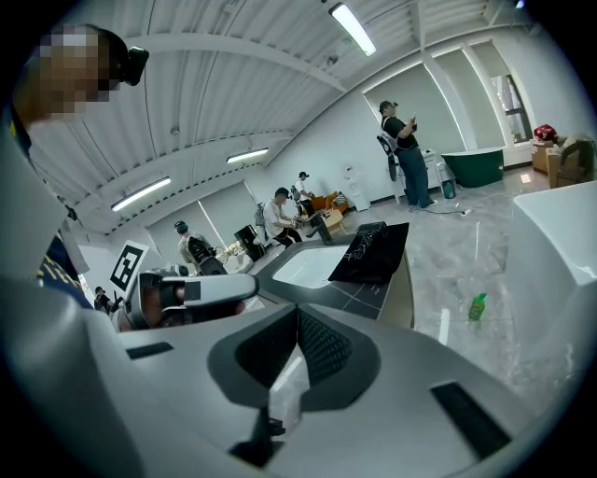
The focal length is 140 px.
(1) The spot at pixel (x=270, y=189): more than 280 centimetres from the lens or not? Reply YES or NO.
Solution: YES
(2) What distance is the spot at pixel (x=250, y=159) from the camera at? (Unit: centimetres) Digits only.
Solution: 420.5
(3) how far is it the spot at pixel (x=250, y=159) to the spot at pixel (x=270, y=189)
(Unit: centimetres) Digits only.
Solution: 144.9
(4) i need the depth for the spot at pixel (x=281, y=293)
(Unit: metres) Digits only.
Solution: 0.582
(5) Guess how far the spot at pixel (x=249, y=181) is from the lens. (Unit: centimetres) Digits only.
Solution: 486.4
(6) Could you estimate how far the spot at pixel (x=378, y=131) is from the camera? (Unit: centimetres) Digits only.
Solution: 249.8
